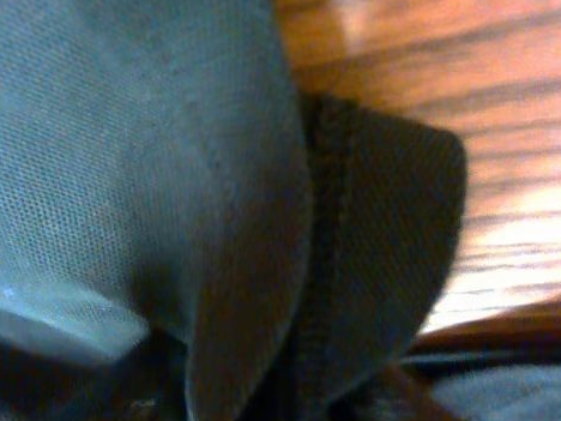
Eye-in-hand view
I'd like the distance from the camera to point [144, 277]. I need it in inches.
It's 3.0 inches away.
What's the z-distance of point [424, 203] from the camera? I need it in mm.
About 66 millimeters.
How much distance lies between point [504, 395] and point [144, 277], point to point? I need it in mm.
About 90 millimeters apart.
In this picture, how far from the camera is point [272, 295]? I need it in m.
The camera is 0.065 meters from point [272, 295].
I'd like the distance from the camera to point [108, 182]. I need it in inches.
Around 2.7 inches.
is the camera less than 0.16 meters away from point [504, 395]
Yes.
